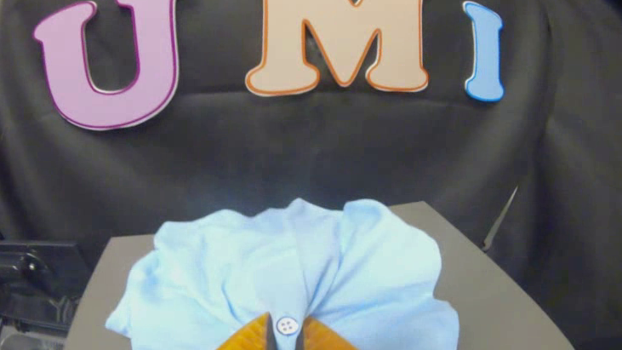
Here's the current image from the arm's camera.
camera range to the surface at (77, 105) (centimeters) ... 34
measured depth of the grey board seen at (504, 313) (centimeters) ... 15
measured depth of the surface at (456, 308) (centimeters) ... 16
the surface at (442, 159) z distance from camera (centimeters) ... 57
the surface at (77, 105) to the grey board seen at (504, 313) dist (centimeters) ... 65
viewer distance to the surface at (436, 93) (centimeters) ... 49
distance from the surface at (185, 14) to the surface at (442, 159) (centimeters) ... 58
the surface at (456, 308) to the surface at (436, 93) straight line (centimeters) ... 46
